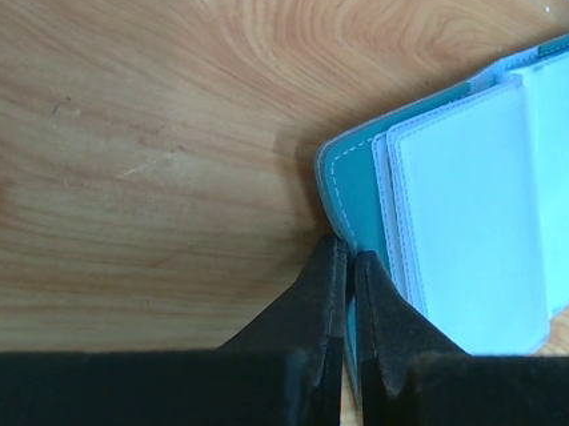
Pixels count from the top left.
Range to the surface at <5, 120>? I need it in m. 0.108 metres.
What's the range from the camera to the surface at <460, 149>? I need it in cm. 15.4 centimetres.
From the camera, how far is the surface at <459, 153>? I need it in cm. 15.4 centimetres.
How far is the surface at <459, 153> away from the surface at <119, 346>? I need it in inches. 3.8 inches.
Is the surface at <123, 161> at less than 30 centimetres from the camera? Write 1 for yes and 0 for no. 1
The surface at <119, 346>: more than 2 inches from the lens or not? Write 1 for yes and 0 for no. 1
